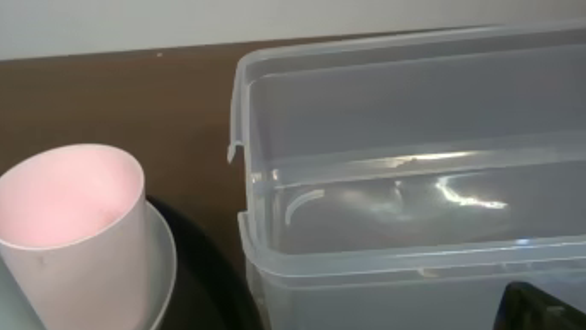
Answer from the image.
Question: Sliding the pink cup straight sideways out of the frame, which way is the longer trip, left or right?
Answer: right

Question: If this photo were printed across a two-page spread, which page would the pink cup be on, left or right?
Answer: left

